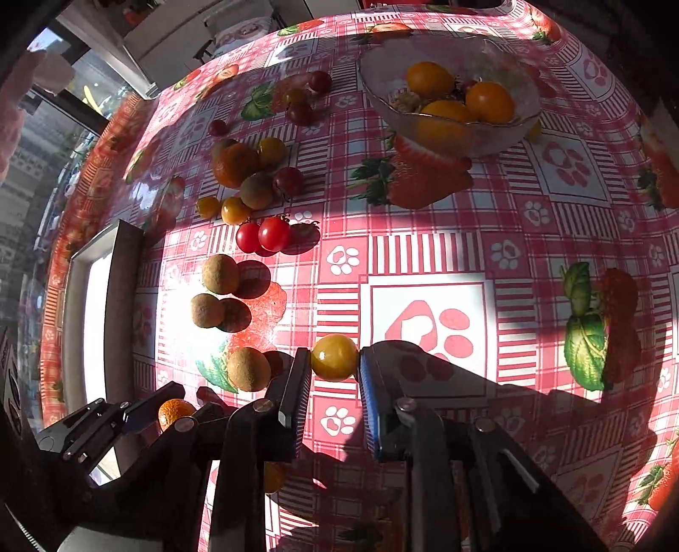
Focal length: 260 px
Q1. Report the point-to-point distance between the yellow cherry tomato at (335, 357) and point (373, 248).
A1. 7.0 cm

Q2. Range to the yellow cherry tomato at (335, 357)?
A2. 11.3 cm

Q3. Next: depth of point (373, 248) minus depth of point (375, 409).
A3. 7.6 cm

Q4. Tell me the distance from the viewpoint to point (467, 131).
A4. 10.5 cm

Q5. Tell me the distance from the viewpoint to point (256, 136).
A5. 20.9 cm

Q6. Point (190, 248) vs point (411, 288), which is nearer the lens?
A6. point (411, 288)

